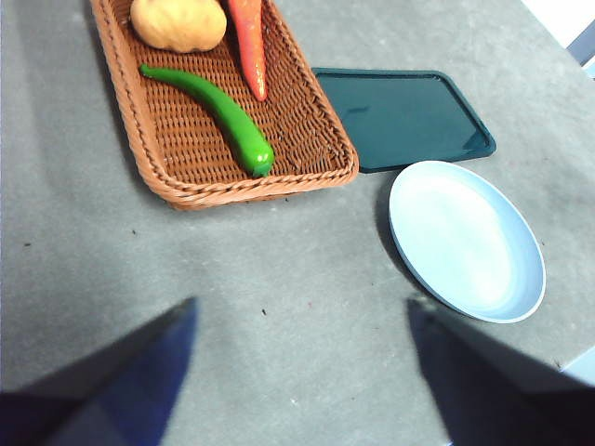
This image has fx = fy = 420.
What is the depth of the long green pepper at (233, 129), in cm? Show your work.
Actual span ≈ 14.3 cm
Edge pixels: (167, 67), (272, 166)
Span in pixels = √((272 − 167)² + (166 − 67)²) = 144 px
Distance = focal length × actual span ÷ span in pixels = 420 × 14.3 ÷ 144 = 41.7 cm
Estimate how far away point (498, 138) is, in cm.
62.7
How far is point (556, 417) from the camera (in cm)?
6.8
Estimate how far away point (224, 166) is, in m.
0.392
